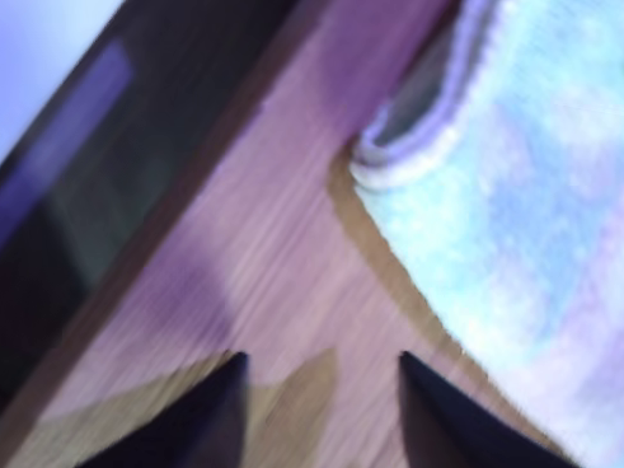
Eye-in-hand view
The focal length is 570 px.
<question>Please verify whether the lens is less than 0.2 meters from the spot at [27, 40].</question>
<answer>Yes.</answer>
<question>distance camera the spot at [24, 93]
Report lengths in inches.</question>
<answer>4.2 inches.</answer>
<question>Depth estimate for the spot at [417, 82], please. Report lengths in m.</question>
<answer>0.154 meters.</answer>
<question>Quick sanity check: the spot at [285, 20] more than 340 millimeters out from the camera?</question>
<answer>No.</answer>
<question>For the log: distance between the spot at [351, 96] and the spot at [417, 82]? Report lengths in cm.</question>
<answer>2.0 centimeters.</answer>
